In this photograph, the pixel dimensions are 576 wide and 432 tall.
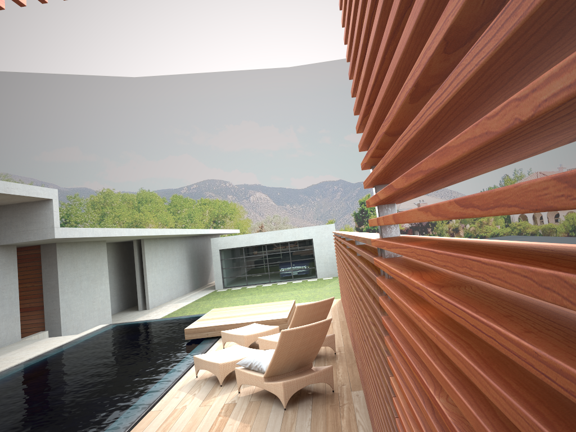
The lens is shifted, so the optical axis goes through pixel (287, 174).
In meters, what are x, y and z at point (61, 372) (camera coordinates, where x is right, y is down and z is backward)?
(-3.73, 3.26, -8.18)

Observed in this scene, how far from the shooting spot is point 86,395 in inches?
262

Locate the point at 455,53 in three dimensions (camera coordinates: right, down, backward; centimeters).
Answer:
(26, -19, -78)

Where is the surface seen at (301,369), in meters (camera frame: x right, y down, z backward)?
(0.16, 2.27, -5.78)

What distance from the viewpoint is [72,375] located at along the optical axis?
7.91 m

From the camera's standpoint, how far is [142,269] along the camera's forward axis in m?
21.7

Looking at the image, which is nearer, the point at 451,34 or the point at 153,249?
the point at 451,34

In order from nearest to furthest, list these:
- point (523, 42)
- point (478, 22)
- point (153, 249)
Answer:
point (523, 42) < point (478, 22) < point (153, 249)

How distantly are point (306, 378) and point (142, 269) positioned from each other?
17.7 metres

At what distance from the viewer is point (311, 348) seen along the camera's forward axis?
5.60 metres

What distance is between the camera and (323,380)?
550cm

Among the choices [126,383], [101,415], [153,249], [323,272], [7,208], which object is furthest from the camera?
[323,272]

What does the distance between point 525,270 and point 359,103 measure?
1624mm

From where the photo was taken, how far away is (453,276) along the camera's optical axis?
120 centimetres

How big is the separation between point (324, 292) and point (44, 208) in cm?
1150

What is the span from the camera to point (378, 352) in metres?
2.60

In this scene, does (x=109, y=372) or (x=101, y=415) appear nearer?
(x=101, y=415)

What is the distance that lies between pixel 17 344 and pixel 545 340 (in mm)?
13514

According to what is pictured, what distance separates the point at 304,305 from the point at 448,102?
6.46 meters

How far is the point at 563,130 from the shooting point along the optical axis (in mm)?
556

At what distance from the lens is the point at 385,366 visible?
91.8 inches

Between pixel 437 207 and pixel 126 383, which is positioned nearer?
pixel 437 207

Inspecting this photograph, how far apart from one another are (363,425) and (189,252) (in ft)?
80.5
